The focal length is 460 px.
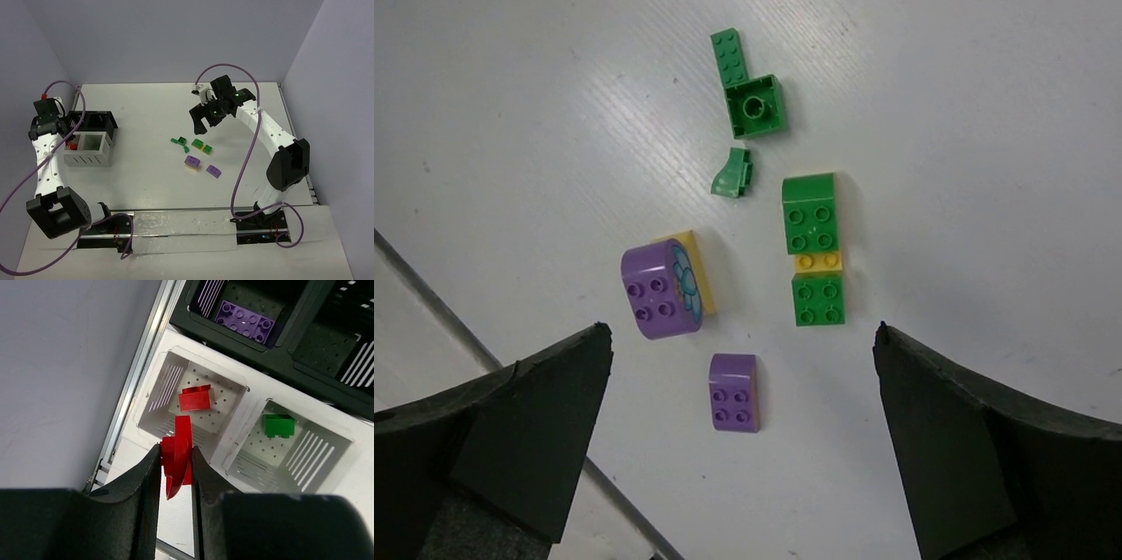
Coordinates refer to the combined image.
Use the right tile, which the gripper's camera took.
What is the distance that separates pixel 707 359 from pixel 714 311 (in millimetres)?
40

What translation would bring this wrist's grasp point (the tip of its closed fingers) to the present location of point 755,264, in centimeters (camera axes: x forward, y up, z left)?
(17.6, 2.8, -0.4)

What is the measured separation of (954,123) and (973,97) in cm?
1.7

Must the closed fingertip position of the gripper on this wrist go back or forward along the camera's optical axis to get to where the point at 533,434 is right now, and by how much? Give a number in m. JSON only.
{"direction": "back", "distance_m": 0.049}

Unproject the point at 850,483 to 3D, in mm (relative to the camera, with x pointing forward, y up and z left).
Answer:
(353, -160, -72)

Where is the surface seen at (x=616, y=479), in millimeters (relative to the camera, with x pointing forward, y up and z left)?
(403, -179, 125)

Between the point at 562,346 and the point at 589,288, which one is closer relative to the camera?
the point at 562,346

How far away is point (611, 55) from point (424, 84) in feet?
0.52

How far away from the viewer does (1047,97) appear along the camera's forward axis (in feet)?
0.86

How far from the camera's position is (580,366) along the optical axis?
125mm

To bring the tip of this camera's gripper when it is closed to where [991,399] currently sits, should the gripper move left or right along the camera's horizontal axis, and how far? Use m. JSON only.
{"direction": "right", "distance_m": 0.049}

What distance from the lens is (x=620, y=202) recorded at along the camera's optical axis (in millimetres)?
336

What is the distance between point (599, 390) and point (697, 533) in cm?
32.3

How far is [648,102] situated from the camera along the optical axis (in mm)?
313

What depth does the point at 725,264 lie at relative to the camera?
33.1 cm

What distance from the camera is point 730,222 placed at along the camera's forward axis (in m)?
0.32

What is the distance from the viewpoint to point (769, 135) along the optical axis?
0.988 ft

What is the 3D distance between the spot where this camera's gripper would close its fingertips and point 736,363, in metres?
0.20

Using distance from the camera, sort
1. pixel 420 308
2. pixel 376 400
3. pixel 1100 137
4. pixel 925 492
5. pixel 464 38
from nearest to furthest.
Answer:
pixel 925 492
pixel 1100 137
pixel 464 38
pixel 420 308
pixel 376 400

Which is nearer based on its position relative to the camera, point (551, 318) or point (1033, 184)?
point (1033, 184)

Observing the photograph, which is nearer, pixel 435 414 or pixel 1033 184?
pixel 435 414

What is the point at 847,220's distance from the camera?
30.4 centimetres

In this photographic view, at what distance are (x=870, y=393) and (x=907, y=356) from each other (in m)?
0.23

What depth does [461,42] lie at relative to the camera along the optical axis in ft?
1.09

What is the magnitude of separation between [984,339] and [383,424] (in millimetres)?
314

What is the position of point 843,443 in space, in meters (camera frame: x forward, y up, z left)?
(0.346, -0.126, -0.066)

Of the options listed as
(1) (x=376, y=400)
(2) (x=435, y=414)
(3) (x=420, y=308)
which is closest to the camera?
(2) (x=435, y=414)
